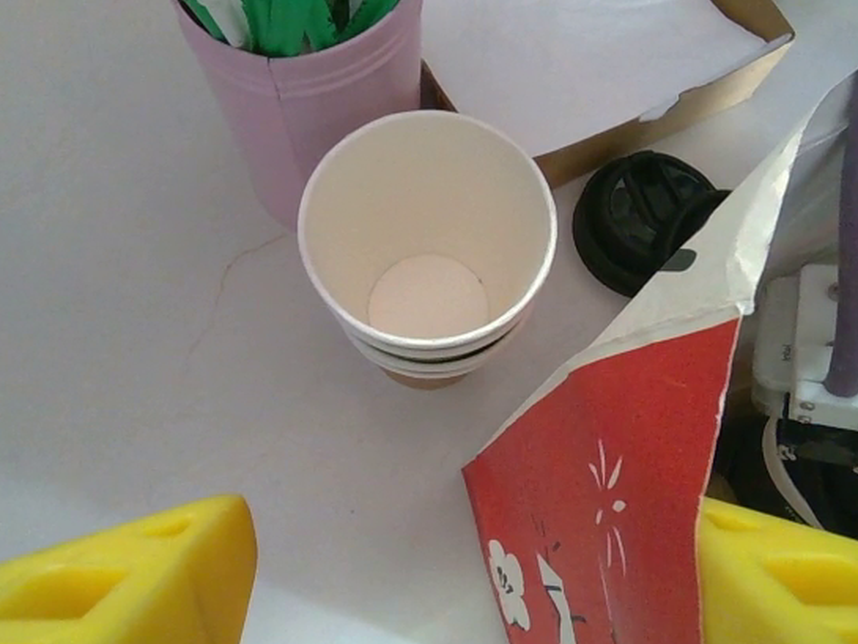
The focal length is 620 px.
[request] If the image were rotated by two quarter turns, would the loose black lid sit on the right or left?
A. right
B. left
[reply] B
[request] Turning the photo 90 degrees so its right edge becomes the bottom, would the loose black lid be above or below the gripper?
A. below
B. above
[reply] A
